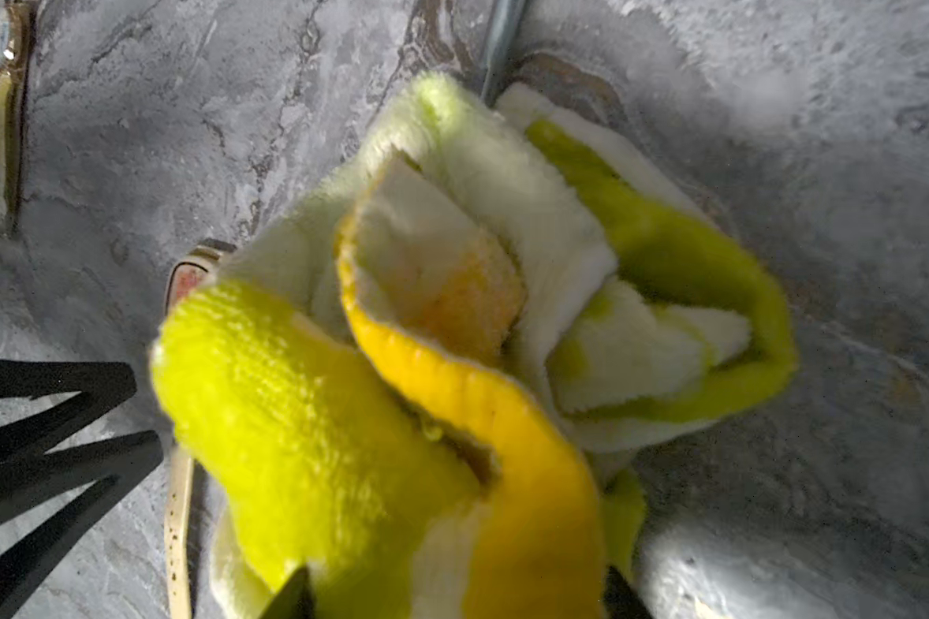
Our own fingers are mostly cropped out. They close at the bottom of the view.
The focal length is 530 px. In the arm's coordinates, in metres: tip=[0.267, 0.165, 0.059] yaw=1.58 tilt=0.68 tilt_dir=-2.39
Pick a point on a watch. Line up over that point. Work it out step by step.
Watch: at (14, 35)
Where the gripper would land: (459, 601)
Offset right in the picture ≈ -0.285 m
Offset up in the picture ≈ 0.179 m
Picture right, in the arm's axes = (cos(yaw), sin(yaw)) = (cos(1.58), sin(1.58)) = (-0.009, 1.000)
Picture up, in the arm's axes = (-sin(yaw), cos(yaw)) = (-1.000, -0.009)
Move = offset right × picture right + offset up × picture up = -0.285 × (-0.009, 1.000) + 0.179 × (-1.000, -0.009) = (-0.176, -0.287) m
New position = tip + move = (0.267, 0.165) + (-0.176, -0.287) = (0.091, -0.122) m
Length of the move = √((-0.176)² + (-0.287)²) = 0.337 m
Lined up before the move (within 0.02 m)? 0.337 ≥ 0.02, so no
